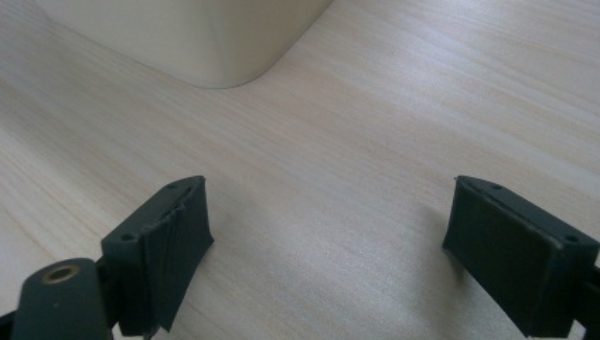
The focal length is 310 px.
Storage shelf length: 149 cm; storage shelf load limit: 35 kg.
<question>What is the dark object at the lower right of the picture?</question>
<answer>A gripper finger.</answer>
<question>Quick one: depth of the cream tub at 205,36 in mm? Just the number.</question>
<answer>112</answer>
<question>Pixel 473,160 vs pixel 344,313: is the first one nearer the camera? Reply YES or NO.</question>
<answer>NO.</answer>
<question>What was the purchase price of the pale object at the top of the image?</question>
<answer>Cannot be determined from the photo.</answer>
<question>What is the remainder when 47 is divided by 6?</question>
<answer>Five.</answer>
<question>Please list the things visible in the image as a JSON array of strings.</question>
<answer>["cream-coloured object with a rounded corner", "pale wood-grain surface", "two dark gripper fingers"]</answer>
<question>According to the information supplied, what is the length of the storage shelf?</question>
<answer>The storage shelf is 149 cm long.</answer>
